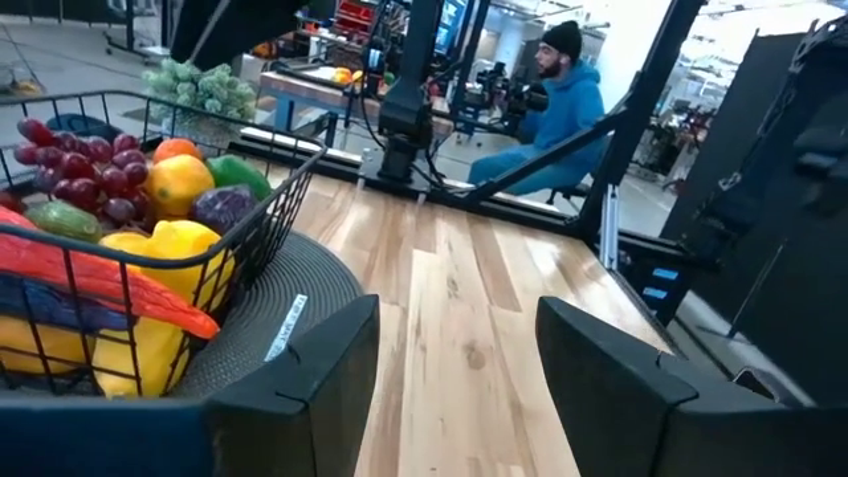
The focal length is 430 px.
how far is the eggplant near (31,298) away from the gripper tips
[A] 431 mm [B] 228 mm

[B]

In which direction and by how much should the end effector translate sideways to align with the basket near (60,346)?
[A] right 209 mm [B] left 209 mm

[B]

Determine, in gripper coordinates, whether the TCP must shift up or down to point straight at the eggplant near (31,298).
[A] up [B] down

[B]

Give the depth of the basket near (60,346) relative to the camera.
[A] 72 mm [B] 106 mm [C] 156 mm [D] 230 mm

[D]

